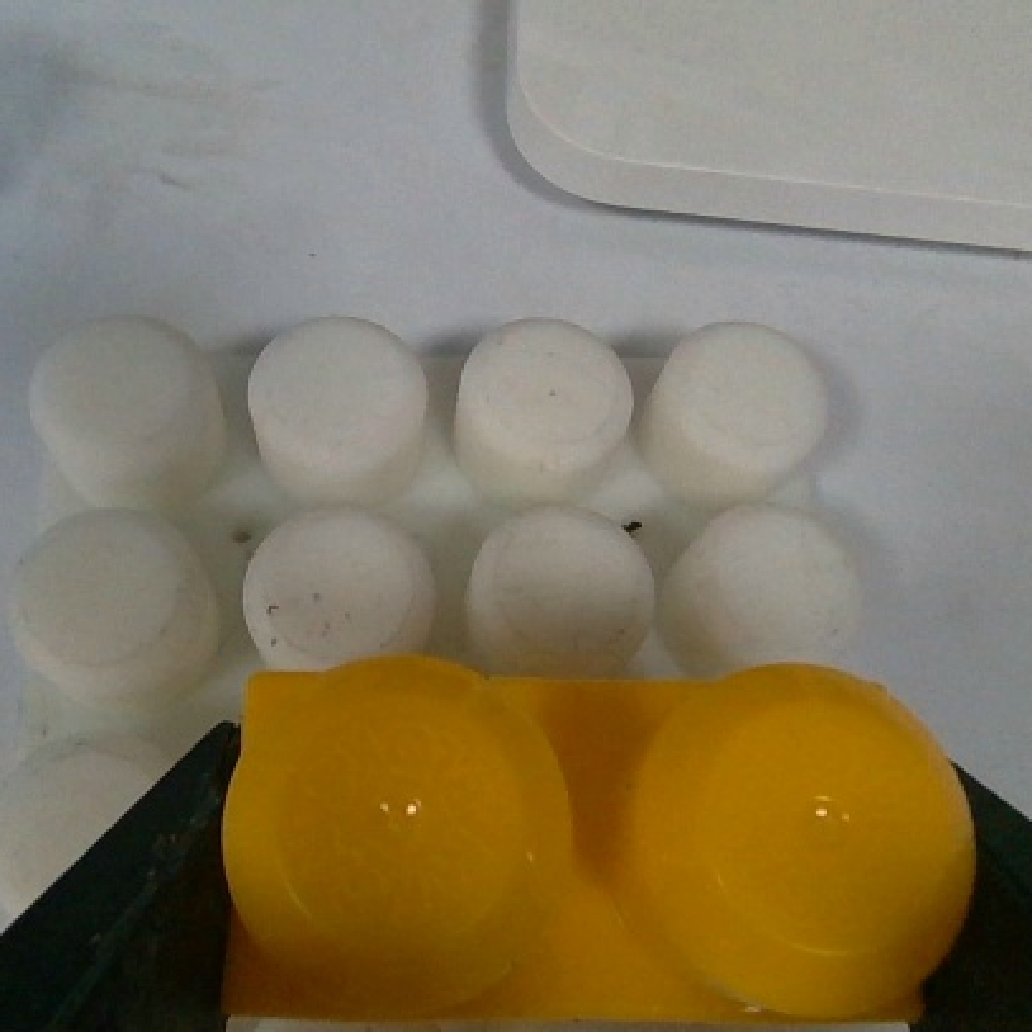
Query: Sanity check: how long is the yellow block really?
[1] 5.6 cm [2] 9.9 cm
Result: [1] 5.6 cm
